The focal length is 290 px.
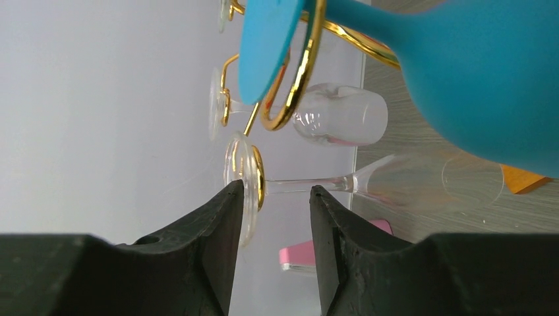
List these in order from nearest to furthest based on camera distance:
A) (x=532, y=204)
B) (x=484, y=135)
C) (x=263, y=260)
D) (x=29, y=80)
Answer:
(x=484, y=135) < (x=532, y=204) < (x=29, y=80) < (x=263, y=260)

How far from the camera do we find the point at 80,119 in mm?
519

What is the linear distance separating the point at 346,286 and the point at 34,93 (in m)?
0.637

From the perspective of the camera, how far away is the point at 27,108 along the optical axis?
492mm

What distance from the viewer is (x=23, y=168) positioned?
1.625 ft

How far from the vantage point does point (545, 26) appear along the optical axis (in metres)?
0.090

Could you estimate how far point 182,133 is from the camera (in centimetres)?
58.1

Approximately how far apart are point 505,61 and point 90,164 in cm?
61.6

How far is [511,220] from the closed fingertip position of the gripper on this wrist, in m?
0.329

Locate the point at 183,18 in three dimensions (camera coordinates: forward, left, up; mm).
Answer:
(567, 196, 283)

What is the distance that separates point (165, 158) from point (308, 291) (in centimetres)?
46.8

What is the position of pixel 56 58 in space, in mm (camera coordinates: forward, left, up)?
(501, 400, 179)

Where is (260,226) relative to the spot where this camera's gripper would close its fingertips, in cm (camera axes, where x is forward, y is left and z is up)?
(49.8, 4.5, -13.6)

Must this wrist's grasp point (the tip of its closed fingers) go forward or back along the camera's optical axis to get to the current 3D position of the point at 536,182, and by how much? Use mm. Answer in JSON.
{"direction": "forward", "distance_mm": 143}

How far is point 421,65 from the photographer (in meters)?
0.106

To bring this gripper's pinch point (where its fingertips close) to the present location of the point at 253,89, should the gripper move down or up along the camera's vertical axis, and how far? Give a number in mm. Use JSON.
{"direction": "up", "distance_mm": 38}

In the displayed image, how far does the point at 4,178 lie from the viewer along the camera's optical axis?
0.488 m

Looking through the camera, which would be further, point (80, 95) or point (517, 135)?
point (80, 95)

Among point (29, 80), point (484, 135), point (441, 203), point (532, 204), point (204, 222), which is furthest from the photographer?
point (29, 80)

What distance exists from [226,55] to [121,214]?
38.5 centimetres

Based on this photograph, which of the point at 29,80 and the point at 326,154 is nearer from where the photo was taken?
the point at 29,80

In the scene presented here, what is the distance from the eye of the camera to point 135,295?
0.044 metres

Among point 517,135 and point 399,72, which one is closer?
point 517,135

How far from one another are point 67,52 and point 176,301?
24.22 inches

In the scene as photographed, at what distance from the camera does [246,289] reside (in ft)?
2.128

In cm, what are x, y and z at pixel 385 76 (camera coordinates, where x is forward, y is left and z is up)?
(55.5, -20.4, 16.1)
